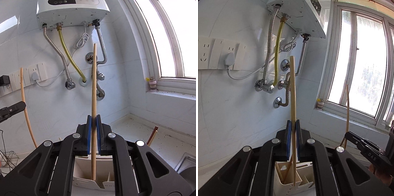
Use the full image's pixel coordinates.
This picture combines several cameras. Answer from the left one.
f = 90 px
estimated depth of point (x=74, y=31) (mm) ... 397
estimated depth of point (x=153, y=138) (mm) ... 163
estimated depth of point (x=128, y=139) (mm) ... 453
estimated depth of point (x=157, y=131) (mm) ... 426
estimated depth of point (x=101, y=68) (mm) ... 505
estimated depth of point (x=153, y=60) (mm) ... 429
